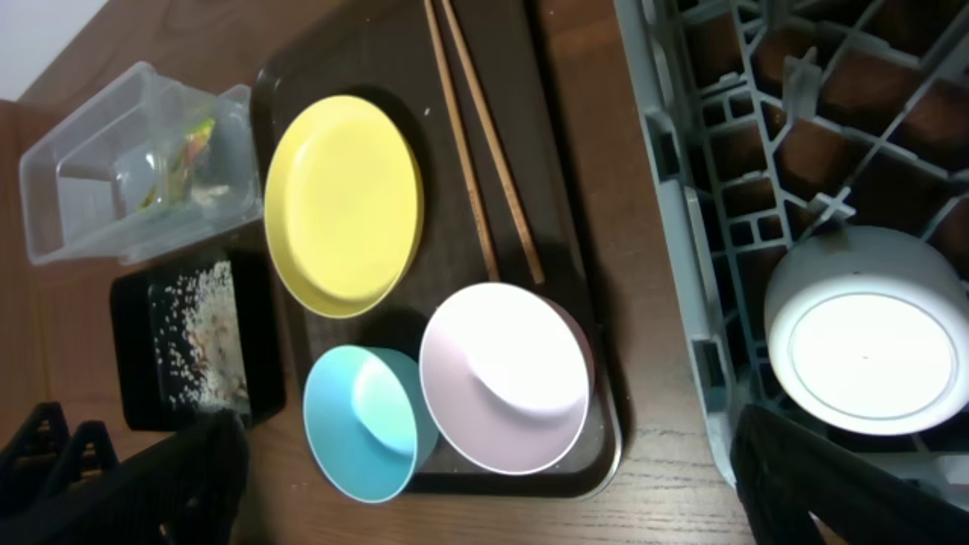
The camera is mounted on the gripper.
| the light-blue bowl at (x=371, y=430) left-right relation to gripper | left |
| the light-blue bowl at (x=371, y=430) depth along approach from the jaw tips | 26 cm |
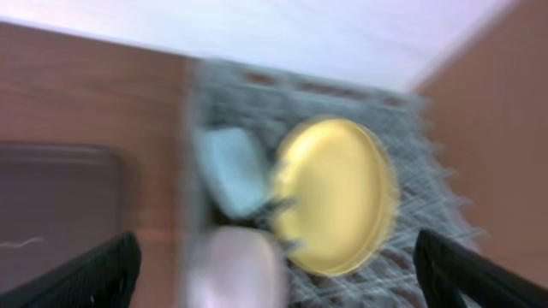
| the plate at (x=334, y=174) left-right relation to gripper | right |
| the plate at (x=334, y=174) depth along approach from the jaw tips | 25 cm |
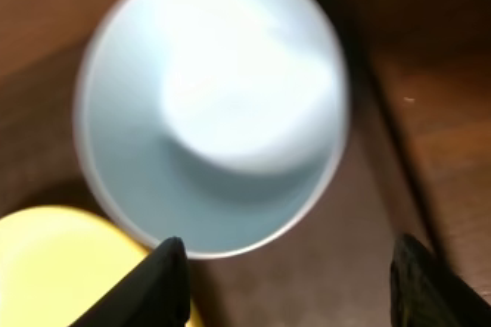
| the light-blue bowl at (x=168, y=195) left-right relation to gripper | left |
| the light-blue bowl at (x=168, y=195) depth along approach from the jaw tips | 11 cm |
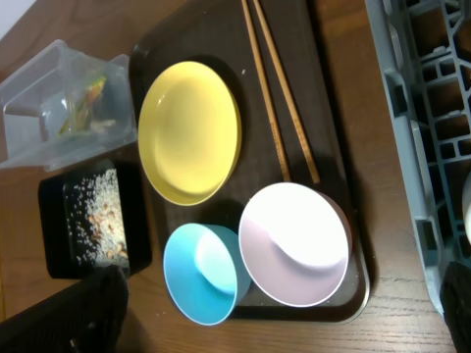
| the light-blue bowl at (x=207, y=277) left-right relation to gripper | left |
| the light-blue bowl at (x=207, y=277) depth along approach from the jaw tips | 26 cm |
